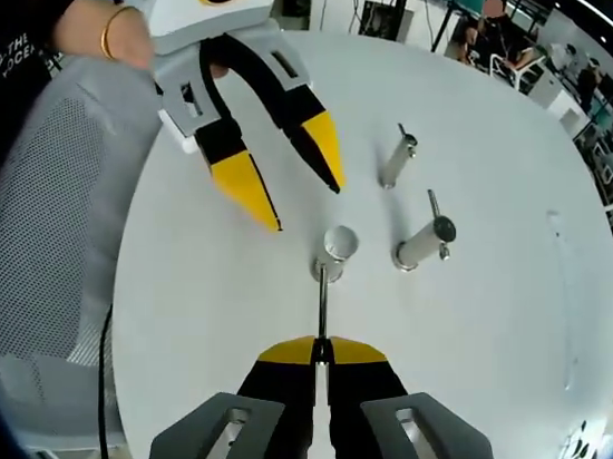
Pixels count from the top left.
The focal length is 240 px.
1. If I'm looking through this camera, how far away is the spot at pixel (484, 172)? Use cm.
23.9
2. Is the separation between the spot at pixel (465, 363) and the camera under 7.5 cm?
No.
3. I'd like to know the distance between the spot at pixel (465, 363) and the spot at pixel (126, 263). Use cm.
32.9
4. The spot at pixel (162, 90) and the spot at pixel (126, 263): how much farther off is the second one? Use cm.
8.0
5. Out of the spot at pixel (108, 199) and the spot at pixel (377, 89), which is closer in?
spot at pixel (108, 199)
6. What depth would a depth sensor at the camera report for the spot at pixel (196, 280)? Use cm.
17.5
